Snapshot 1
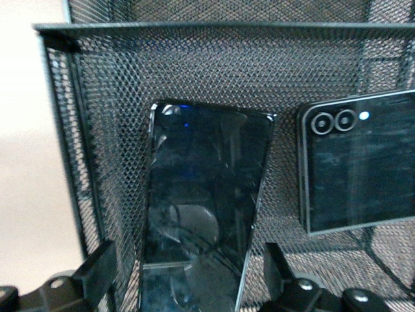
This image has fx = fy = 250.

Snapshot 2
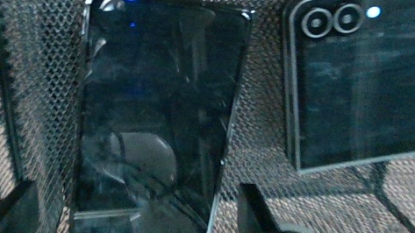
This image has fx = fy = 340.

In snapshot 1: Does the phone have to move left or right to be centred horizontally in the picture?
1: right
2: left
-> 2
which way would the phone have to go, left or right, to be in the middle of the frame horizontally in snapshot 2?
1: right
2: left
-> 2
